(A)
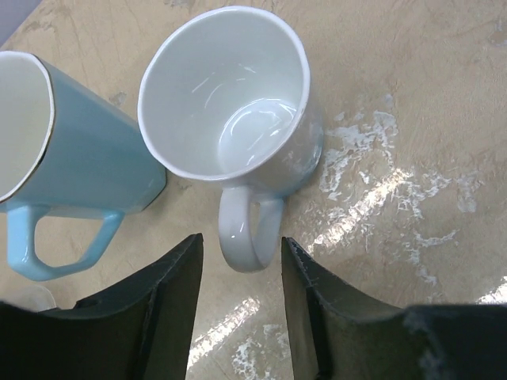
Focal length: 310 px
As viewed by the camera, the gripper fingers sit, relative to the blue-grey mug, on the right.
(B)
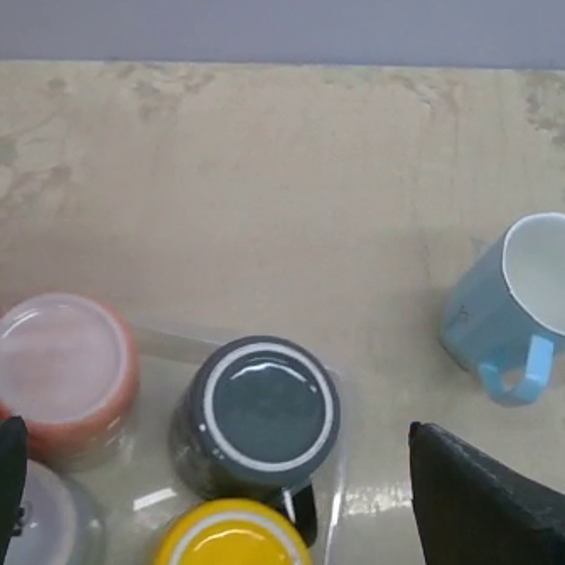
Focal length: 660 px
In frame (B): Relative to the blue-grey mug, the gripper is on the left.
